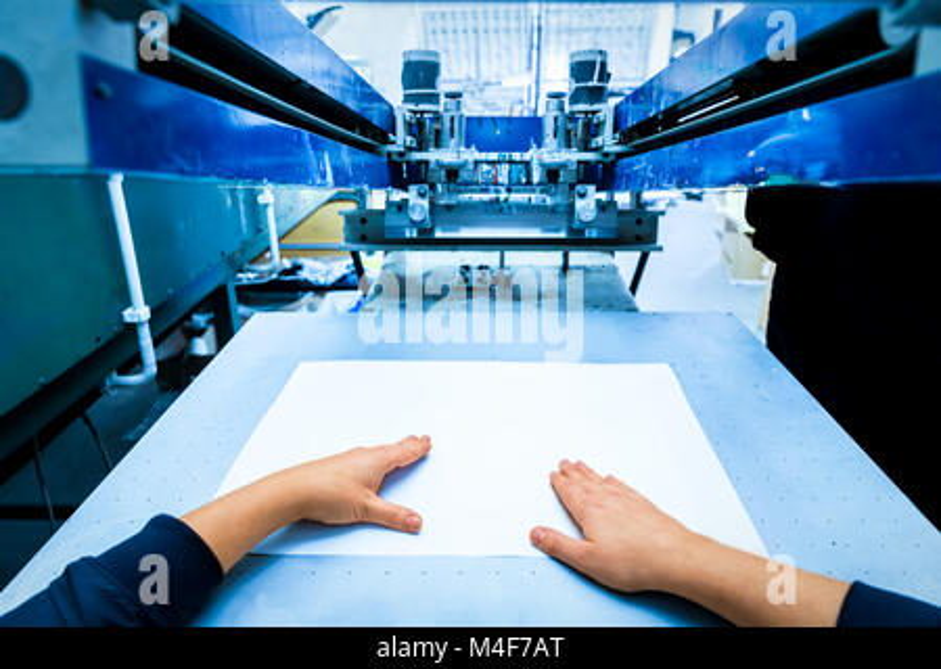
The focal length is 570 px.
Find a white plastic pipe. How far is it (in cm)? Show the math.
Pixel: (132, 289)
Edges: (118, 174), (145, 381)
Size in pixels = √((145 - 118)² + (381 - 174)²) = 209 px
Physical size ≈ 40.6 cm
Depth = focal length × physical size / size in pixels = 570 × 40.6 / 209 = 110.7 cm
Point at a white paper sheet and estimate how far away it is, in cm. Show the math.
Pixel: (492, 450)
Edges: (245, 446), (714, 454)
Size in pixels = √((714 - 245)² + (454 - 446)²) = 469 px
Physical size ≈ 54.1 cm
Depth = focal length × physical size / size in pixels = 570 × 54.1 / 469 = 65.8 cm
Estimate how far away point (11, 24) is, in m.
0.322
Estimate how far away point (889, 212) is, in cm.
86.2
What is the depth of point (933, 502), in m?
0.775
